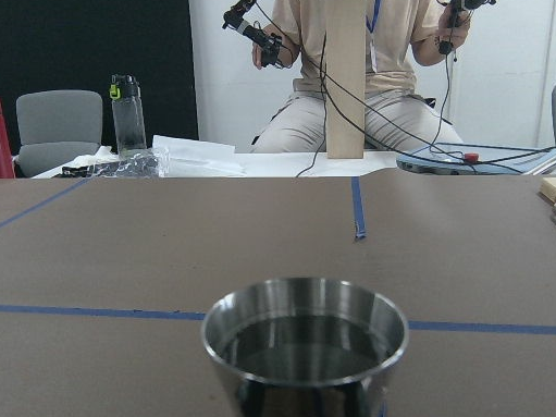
- Which one is more distant from the lens: the point at (543, 66) or the point at (504, 351)?
- The point at (543, 66).
- Depth estimate for the point at (74, 118), please.
- 2.40 meters.
- From this vantage point, how far off is the point at (424, 346)?
- 0.31 meters.
- How far into the scene is the point at (212, 82), counting from the camera?
- 2.58 meters.
